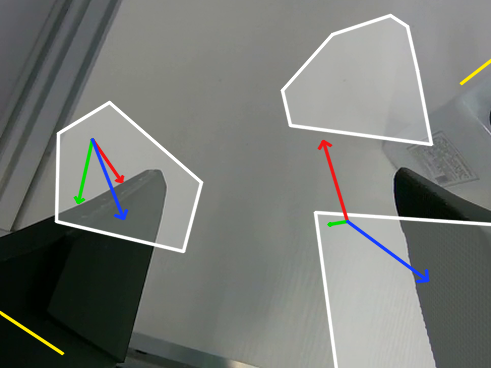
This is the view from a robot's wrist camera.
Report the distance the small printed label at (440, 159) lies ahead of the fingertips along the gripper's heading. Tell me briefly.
About 112 mm along the axis.
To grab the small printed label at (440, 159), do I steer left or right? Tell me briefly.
Confirmed: right.
